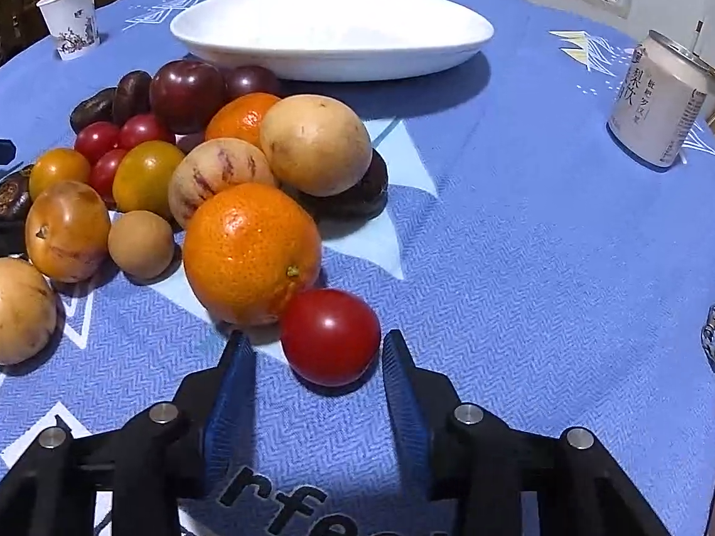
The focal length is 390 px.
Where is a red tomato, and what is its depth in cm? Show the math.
Pixel: (331, 334)
Edge pixels: (281, 337), (380, 337)
Size in pixels = 380 - 281 = 99 px
Real size ≈ 3.0 cm
Depth = focal length · real size / size in pixels = 390 · 3.0 / 99 = 11.8 cm
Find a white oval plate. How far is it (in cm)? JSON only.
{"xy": [310, 31], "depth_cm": 30.8}
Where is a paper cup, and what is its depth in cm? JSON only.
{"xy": [69, 14], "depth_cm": 30.6}
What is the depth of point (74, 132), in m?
0.235
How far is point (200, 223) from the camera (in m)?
0.115
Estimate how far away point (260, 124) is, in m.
0.147
